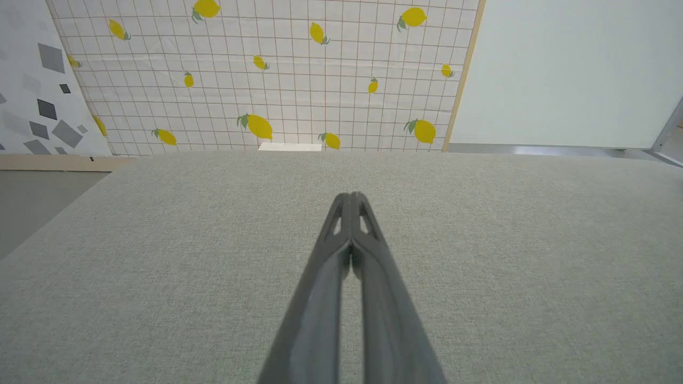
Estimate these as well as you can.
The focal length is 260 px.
How far back from the lens is the surface at 484,178? Tell me briefly. -> 36.8 cm.
Roughly how much farther back than the surface at 390,201 is the surface at 328,82? Tell me briefly. -> by 53.1 cm
Estimate the distance between the camera and the surface at 480,87. Tell me briefly. -> 102.7 cm, roughly.
Need depth of the surface at 616,250 from the camera. Answer in a sentence. -> The camera is 25.6 cm from the surface at 616,250.
Give me the range from the camera to the surface at 158,102. Answer in a sentence. -> I'd estimate 86.7 cm.
What's the range from the camera to the surface at 235,144? Tell me briefly. -> Close to 95.3 cm.
